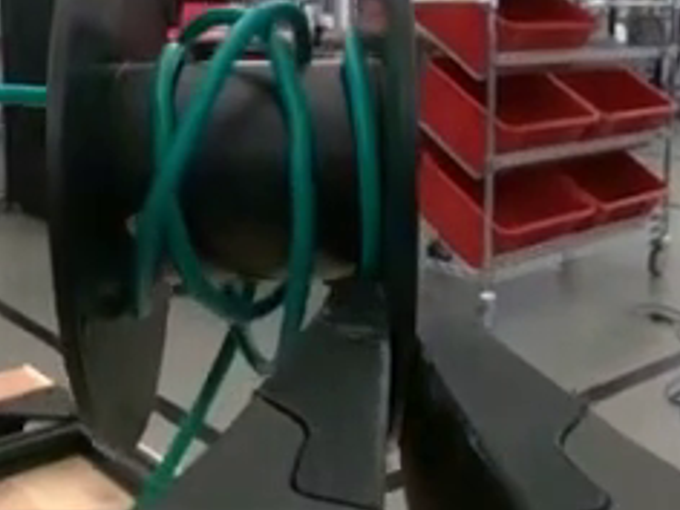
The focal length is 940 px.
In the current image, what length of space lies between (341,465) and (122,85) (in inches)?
2.72

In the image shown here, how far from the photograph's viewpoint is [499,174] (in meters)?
3.27

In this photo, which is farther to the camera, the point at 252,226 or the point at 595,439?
the point at 252,226

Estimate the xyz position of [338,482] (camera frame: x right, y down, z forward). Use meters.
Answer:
(0.000, 0.015, 0.063)

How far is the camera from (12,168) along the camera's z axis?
4.76m

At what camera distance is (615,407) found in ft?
8.65

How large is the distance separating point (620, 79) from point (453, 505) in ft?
12.31

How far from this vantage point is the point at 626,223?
3.58m

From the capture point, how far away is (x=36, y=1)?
4.38 meters

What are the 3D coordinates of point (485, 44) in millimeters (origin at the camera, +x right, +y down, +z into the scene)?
(462, -672, 2936)

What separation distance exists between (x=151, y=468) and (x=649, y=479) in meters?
0.59

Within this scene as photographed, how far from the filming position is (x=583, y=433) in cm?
7.2

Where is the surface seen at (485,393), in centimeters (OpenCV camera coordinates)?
(1.2, 1.1, 7.8)

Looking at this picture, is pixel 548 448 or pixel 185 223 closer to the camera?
pixel 548 448

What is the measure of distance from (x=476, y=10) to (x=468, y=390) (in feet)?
9.75

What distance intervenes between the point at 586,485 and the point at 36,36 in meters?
4.71

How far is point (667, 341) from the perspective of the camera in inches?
123.93

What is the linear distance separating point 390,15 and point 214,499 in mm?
63

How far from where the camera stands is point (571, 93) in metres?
3.34

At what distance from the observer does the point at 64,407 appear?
0.70 meters
